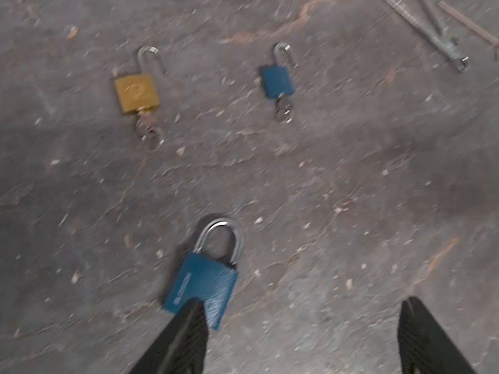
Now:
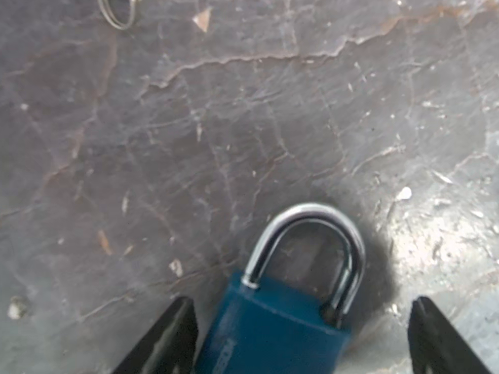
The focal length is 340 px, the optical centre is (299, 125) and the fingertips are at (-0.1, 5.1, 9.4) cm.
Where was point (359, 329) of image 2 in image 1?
[242, 280]
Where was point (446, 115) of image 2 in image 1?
[272, 189]
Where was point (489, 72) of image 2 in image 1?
[287, 173]
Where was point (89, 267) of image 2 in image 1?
[118, 254]
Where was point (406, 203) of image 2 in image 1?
[259, 224]
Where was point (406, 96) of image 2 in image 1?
[257, 181]
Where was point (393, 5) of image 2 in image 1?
[251, 149]
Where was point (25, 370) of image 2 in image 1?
[73, 312]
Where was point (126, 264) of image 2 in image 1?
[136, 252]
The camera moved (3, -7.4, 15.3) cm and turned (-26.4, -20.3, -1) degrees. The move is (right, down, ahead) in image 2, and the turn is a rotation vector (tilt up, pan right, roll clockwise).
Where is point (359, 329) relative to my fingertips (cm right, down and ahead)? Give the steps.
Same point in image 1: (242, 280)
Lens distortion: small
With the camera's turn undone = (242, 280) rotated by (26.4, 20.3, 1) degrees = (364, 113)
Parallax in y = 113 - 329 = -216 px
Pixels from centre = 113 - 125 = -12 px
Depth = (focal length × move down - pixels from centre × move ahead) / parallax = (340 × (-7.4) - (-12) × 15.3) / (-216) = (-2516 - (-183.6)) / (-216) = -2332.4 / (-216) = 10.8 cm
Right of the camera ≈ 1.9 cm
Down from the camera ≈ 6.1 cm
Offset = (right, down, depth) - fingertips = (1.9, 6.1, 10.8) - (-0.1, 5.1, 9.4) = (2.0, 1.0, 1.4) cm
Between the fingers? maybe
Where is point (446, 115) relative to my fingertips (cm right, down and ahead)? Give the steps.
Same point in image 1: (272, 189)
Lens distortion: small, but non-square pixels can throw off triangulation
Depth by eye ≈ 10.3 cm
Right of the camera = (x - centre x) × depth / focal length = (446 - 299) × 10.3 / 340 = 4.5 cm
Down from the camera = (y - centre y) × depth / focal length = (115 - 125) × 10.3 / 340 = -0.3 cm
Offset = (right, down, depth) - fingertips = (4.5, -0.3, 10.3) - (-0.1, 5.1, 9.4) = (4.6, -5.4, 0.9) cm
Between the fingers? no
